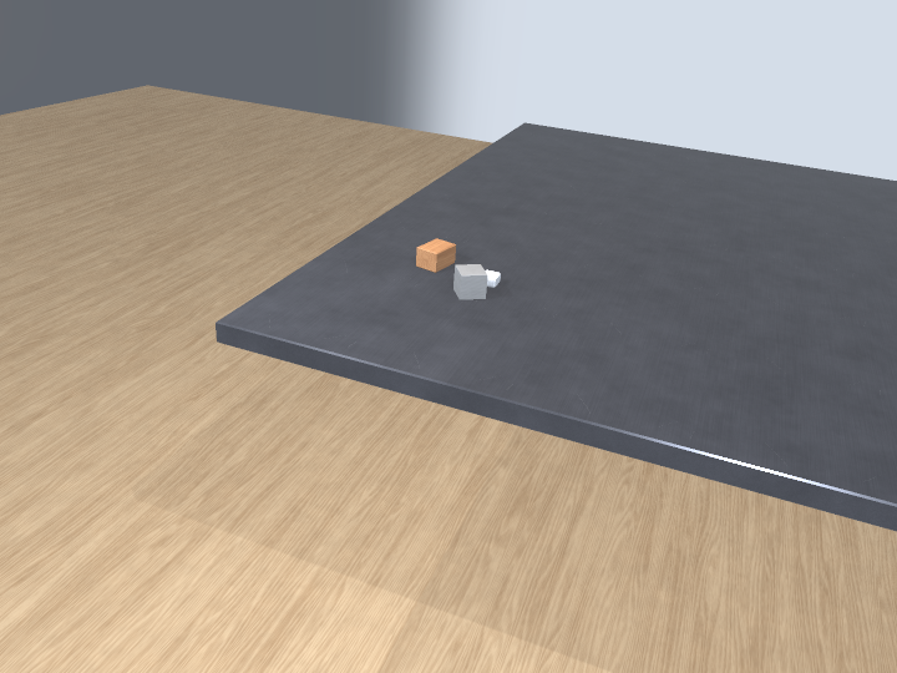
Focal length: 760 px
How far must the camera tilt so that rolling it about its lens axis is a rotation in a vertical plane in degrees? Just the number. 28
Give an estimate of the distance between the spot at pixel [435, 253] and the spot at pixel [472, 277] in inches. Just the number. 3.9
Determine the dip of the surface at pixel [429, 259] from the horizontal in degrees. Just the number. 90
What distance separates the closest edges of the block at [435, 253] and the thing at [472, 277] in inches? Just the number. 2.2
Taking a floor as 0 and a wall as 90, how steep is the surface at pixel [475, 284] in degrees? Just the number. 90
